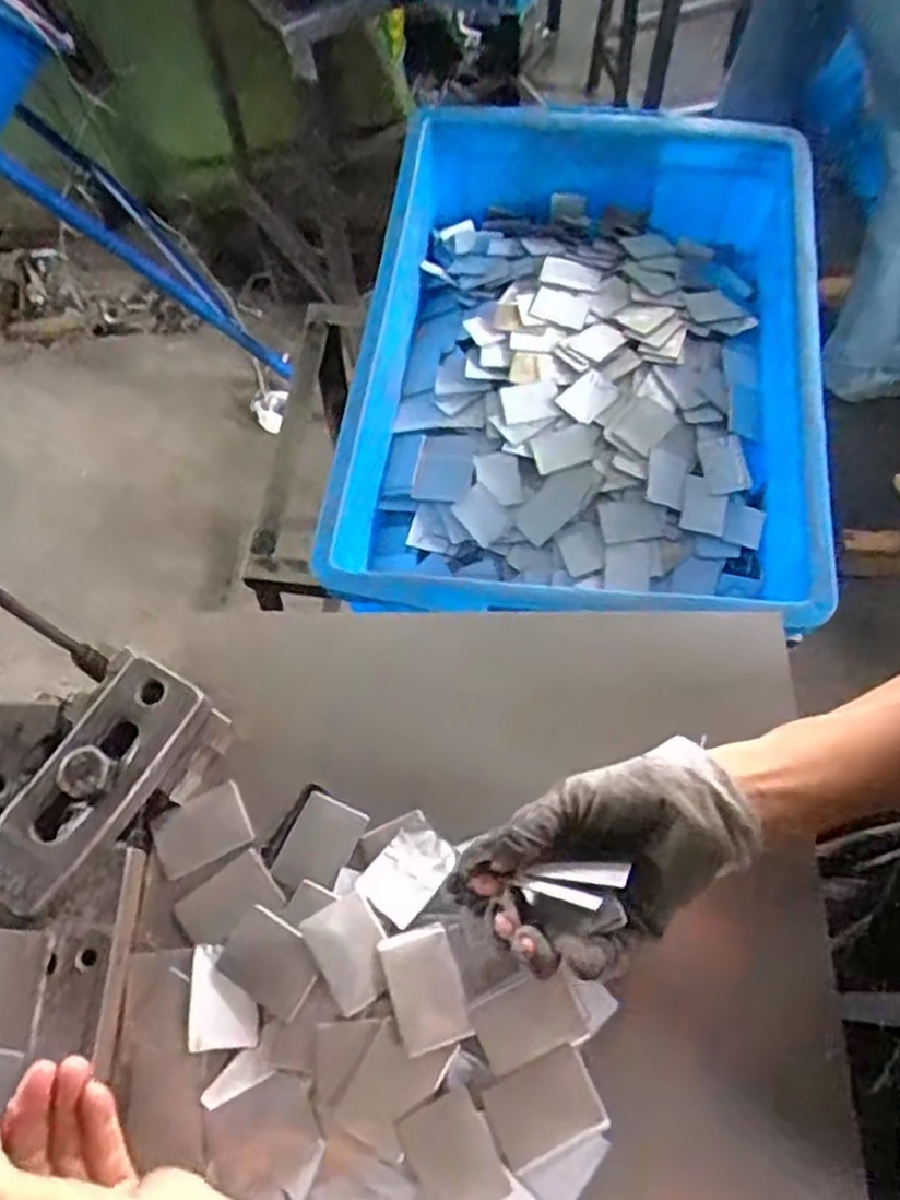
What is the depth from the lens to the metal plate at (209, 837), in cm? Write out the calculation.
Edges: (155, 854), (246, 809)
Actual size across the view ≈ 5.4 cm
Size in the image = √((246 − 155)² + (854 − 809)²) = 102 px
Focal length ≈ 830 px
Depth = focal length × actual size ÷ size in the image = 830 × 5.4 ÷ 102 = 43.9 cm
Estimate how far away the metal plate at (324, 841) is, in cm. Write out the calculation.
Edges: (339, 801), (289, 892)
Actual size across the view ≈ 5.5 cm
Size in the image = √((339 − 289)² + (892 − 801)²) = 104 px
Depth = focal length × actual size ÷ size in the image = 830 × 5.5 ÷ 104 = 43.9 cm
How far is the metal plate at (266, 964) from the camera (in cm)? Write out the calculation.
Edges: (230, 933), (309, 993)
Actual size across the view ≈ 4.8 cm
Size in the image = √((309 − 230)² + (993 − 933)²) = 99 px
Depth = focal length × actual size ÷ size in the image = 830 × 4.8 ÷ 99 = 40.2 cm
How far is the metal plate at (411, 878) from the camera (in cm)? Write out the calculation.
Edges: (434, 831), (369, 904)
Actual size across the view ≈ 5.0 cm
Size in the image = √((434 − 369)² + (904 − 831)²) = 98 px
Depth = focal length × actual size ÷ size in the image = 830 × 5.0 ÷ 98 = 42.3 cm
